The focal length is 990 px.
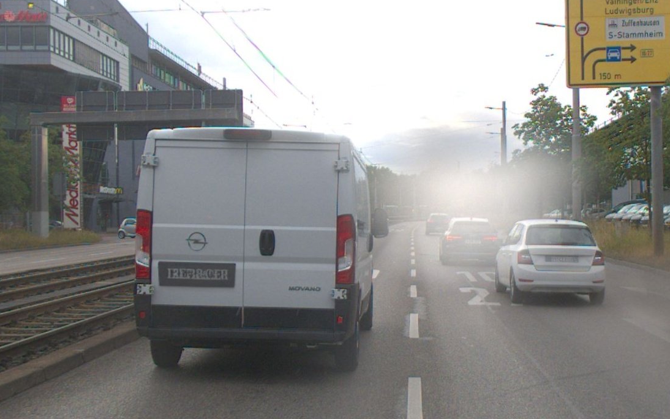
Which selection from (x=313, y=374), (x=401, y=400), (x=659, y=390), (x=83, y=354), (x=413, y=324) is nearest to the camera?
(x=401, y=400)

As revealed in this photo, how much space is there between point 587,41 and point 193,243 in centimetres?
2307

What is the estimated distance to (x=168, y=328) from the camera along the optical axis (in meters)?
8.29

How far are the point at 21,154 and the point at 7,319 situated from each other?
44743 millimetres

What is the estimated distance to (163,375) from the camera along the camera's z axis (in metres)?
9.02

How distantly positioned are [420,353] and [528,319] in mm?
3994

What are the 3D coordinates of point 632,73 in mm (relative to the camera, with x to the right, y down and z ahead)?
(8846, -3840, 28859)

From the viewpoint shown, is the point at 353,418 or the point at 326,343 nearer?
the point at 353,418

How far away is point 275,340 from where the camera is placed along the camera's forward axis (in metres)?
8.22

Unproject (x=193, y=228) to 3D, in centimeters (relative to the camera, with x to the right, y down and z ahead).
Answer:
(-118, 15, 832)

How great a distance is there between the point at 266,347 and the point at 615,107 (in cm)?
2802

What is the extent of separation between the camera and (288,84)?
27.1 ft

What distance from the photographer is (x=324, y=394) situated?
8183 mm

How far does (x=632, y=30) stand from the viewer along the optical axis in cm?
2889

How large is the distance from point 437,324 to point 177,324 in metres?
5.59

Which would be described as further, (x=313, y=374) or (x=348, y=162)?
(x=313, y=374)

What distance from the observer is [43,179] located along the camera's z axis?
58212mm

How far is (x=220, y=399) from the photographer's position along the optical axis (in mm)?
8118

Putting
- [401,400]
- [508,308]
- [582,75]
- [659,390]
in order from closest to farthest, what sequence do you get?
[401,400], [659,390], [508,308], [582,75]

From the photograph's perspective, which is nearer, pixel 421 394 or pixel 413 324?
pixel 421 394

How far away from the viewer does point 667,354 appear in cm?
1071

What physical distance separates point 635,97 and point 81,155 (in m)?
42.5

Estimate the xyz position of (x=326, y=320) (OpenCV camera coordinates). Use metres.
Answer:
(-0.06, 0.87, 8.18)
